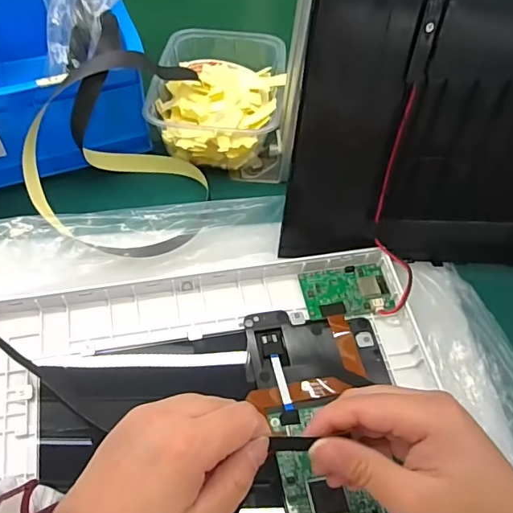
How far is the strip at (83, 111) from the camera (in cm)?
37.9
